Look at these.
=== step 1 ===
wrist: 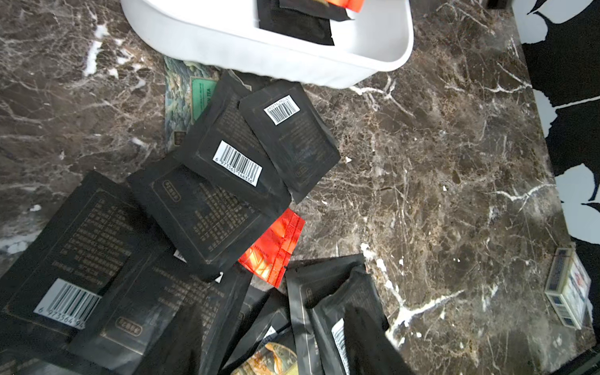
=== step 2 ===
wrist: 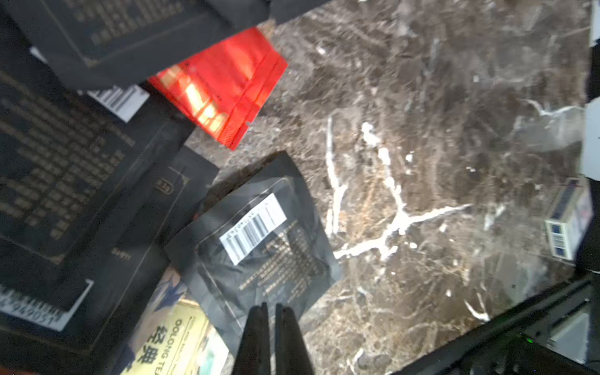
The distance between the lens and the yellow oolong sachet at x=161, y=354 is 11.6 cm.
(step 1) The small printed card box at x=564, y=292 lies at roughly 41.0 cm from the camera.
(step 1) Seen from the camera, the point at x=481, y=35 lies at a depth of 45.7 cm.
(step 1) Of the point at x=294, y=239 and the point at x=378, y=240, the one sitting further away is the point at x=378, y=240.
